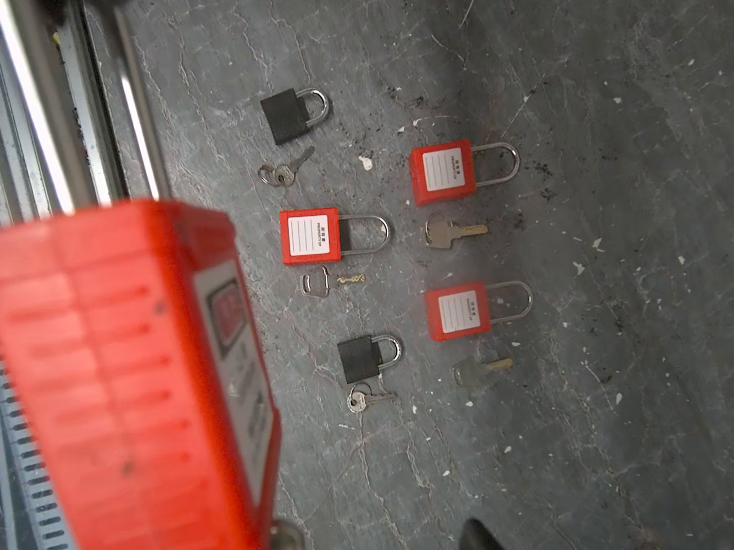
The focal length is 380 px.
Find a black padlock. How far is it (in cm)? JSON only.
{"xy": [288, 117], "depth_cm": 29.7}
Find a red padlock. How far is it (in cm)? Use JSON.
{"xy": [442, 164], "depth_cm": 29.5}
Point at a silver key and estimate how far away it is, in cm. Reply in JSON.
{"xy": [442, 230], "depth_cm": 31.3}
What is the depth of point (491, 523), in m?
0.33
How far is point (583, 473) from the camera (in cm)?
33.3
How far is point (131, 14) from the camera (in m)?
0.30
